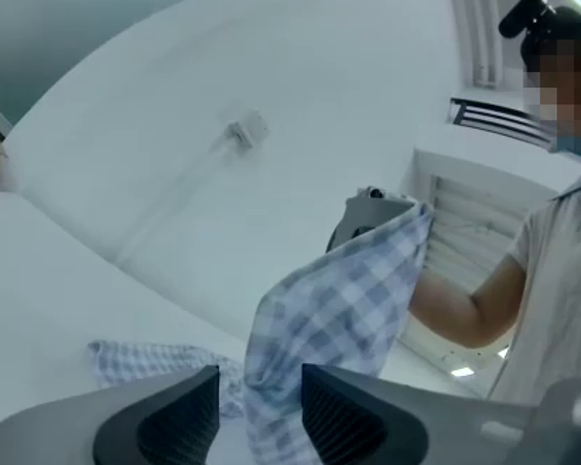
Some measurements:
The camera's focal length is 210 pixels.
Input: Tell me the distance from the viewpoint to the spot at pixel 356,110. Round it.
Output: I'd say 35 inches.
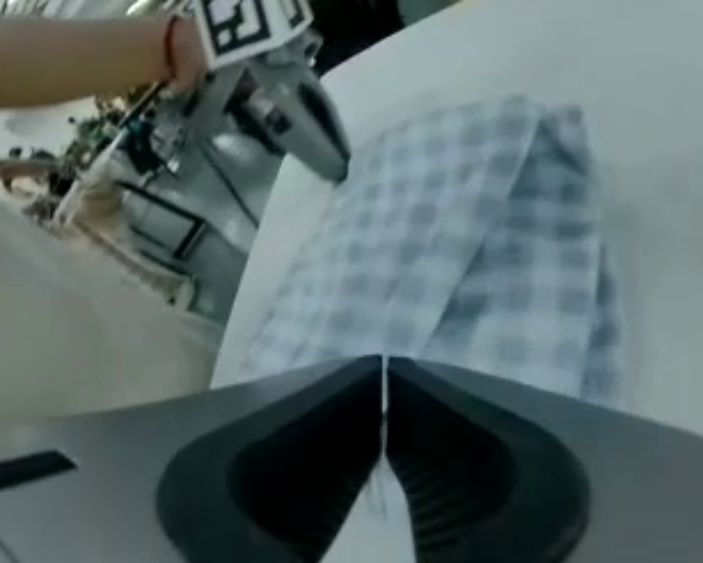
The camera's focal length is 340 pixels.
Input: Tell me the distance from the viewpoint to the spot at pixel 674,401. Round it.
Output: I'd say 5 inches.
